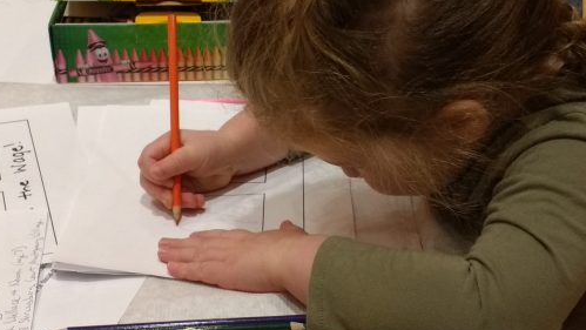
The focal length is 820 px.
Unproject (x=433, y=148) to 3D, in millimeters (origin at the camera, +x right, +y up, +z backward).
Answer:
(106, 12, -611)

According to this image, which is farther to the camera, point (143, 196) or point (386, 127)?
point (143, 196)

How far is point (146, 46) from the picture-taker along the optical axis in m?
0.89

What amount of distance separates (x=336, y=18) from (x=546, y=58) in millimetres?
169

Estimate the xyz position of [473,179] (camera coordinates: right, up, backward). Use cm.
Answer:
(15, -1, -65)

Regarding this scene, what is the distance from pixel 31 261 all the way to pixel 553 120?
41cm

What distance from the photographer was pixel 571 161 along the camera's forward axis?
567 mm

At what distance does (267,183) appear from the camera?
768 mm

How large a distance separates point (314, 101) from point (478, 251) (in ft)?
0.52

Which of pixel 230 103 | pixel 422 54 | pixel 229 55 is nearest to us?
pixel 422 54

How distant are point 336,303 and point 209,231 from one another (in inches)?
6.1

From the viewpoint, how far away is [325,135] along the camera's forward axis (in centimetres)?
61

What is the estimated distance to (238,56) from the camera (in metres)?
0.64

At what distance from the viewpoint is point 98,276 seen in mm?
634

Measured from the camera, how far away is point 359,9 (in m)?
0.54

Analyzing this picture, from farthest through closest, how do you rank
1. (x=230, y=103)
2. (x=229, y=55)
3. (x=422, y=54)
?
(x=230, y=103), (x=229, y=55), (x=422, y=54)

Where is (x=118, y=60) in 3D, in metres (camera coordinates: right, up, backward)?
(-0.19, 0.11, -0.89)

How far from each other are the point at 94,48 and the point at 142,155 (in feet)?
0.68

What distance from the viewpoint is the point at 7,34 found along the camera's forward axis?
3.32 feet

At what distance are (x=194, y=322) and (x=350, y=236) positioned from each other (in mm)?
175

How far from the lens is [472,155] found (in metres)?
0.62

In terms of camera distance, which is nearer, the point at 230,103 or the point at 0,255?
the point at 0,255

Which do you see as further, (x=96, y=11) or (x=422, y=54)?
(x=96, y=11)
